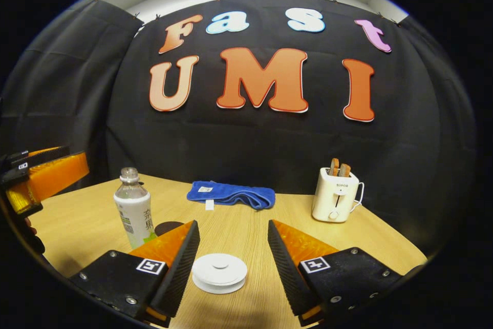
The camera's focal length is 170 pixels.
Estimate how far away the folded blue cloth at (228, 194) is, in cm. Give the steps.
Real span ≈ 36.8 cm
Endpoints: (189, 190), (275, 200)
Span in pixels = sqrt((275 - 189)^2 + (200 - 190)^2) = 87 px
Depth = focal length * real span / span in pixels = 170 * 36.8 / 87 = 71.9 cm
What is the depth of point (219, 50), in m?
0.584
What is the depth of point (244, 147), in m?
0.695
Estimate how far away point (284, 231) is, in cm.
11.8
